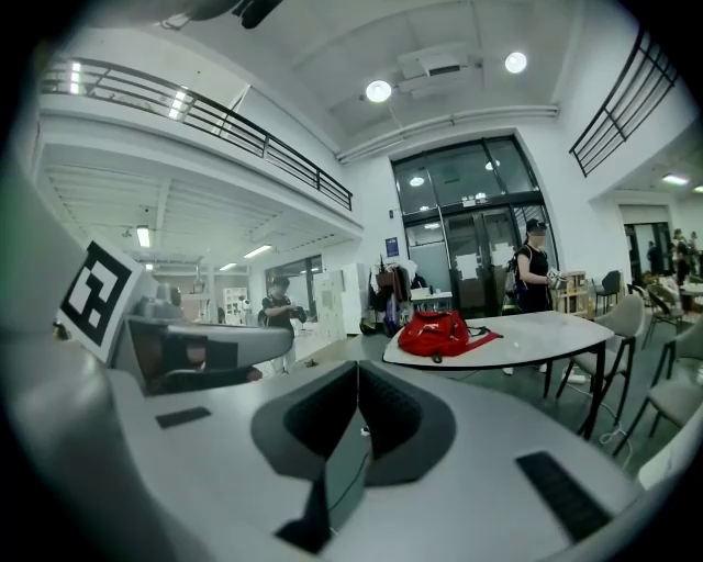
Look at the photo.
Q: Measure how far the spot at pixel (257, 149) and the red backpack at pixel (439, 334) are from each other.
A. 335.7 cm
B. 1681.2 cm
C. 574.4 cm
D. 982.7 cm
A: A.
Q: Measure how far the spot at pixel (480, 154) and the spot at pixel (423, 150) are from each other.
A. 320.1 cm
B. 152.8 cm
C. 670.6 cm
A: B.
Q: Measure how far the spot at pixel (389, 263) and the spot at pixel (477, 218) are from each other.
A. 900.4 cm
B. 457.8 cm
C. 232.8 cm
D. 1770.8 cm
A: C.
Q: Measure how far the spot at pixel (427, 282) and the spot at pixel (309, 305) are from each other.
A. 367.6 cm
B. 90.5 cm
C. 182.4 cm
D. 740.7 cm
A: A.
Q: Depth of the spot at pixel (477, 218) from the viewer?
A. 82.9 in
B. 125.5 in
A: B.
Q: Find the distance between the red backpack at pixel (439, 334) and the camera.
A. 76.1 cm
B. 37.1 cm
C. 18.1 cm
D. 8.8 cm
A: A.
